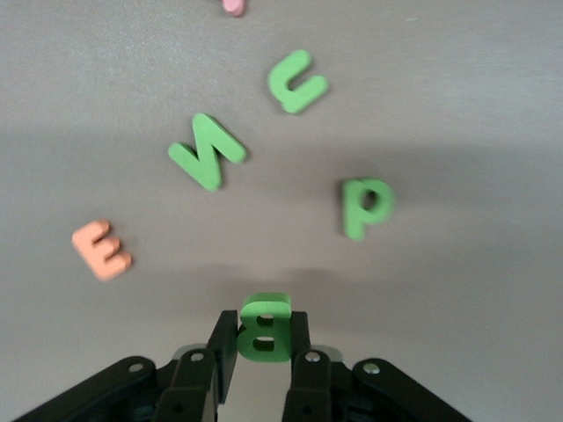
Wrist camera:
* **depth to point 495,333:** 21 cm
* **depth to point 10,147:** 19 cm
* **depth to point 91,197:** 20 cm
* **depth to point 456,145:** 18 cm
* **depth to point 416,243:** 20 cm
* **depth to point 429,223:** 19 cm
